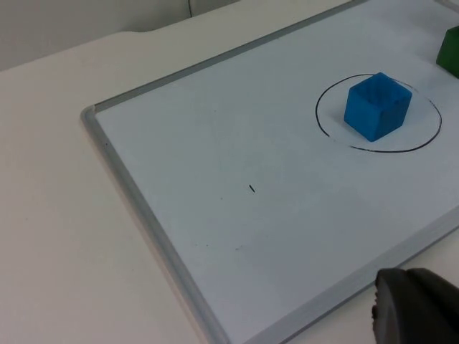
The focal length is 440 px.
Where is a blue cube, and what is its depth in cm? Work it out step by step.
Position in the image: (377, 106)
Endpoints: (359, 133), (393, 79)
Apparent span = √((393 − 359)² + (133 − 79)²) = 64 px
True span ≈ 7.0 cm
Depth = focal length × true span / apparent span = 440 × 7.0 / 64 = 48.1 cm
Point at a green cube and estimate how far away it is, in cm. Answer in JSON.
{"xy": [449, 49], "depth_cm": 57.7}
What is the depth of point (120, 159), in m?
0.530
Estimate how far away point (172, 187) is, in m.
0.496
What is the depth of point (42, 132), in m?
0.570
